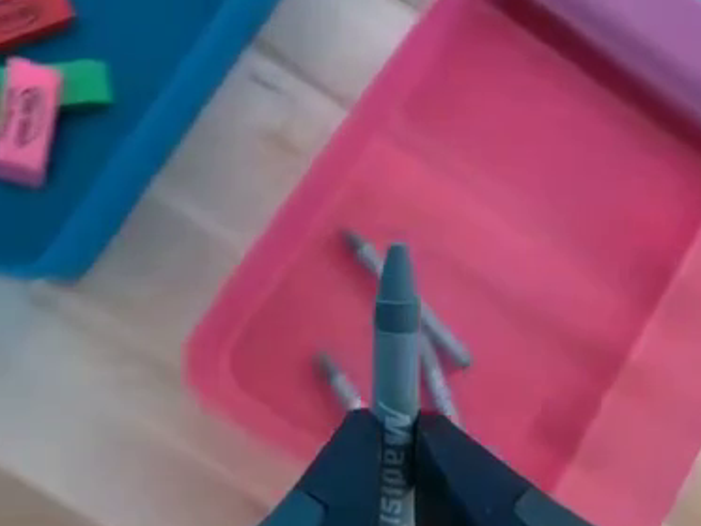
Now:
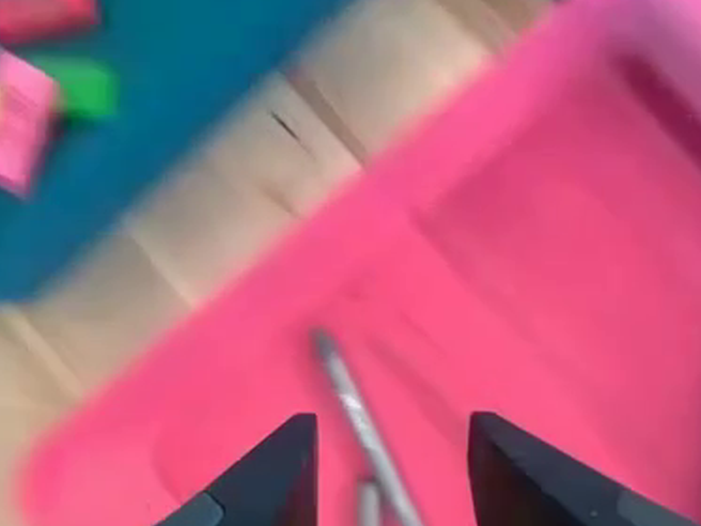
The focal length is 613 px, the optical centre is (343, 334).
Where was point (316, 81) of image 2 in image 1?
[278, 47]
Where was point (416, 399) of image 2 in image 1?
[431, 265]
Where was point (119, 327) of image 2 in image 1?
[172, 277]
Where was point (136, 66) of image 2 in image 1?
[125, 59]
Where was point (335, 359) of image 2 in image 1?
[365, 247]
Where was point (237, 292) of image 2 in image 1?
[268, 220]
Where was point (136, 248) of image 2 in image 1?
[164, 207]
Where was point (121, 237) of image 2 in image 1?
[149, 201]
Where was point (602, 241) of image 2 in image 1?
[519, 120]
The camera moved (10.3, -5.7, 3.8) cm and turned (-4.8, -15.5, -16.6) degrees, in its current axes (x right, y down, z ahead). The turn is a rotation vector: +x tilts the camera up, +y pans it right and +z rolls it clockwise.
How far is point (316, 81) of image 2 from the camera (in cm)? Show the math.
Match in image 1: (278, 47)
Lens distortion: small
Without the rotation = (278, 47) rotated by (4.8, 15.5, 16.6) degrees = (543, -9)
Shift in x = 543 − 316 = 227 px
Pixels from centre = 543 − 343 = 200 px
Depth = (focal length × move right − pixels from centre × move ahead) ÷ shift = (613 × 10.3 − 200 × 3.8) ÷ 227 = (6313.9 − 760) ÷ 227 = 5553.9 ÷ 227 = 24.5 cm
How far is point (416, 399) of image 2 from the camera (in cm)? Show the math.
Match in image 1: (431, 265)
Lens distortion: small
Without the rotation = (431, 265) rotated by (4.8, 15.5, 16.6) degrees = (638, 261)
Shift in x = 638 − 416 = 222 px
Pixels from centre = 638 − 343 = 295 px
Depth = (focal length × move right − pixels from centre × move ahead) ÷ shift = (613 × 10.3 − 295 × 3.8) ÷ 222 = (6313.9 − 1121) ÷ 222 = 5192.9 ÷ 222 = 23.4 cm
